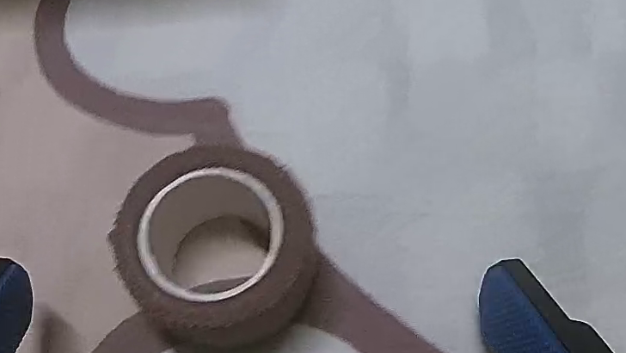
**Tell me how wide the brown fuzzy tape roll near x=199, y=185 is. In centimeters, please. Tell me briefly.**
4.1 centimetres

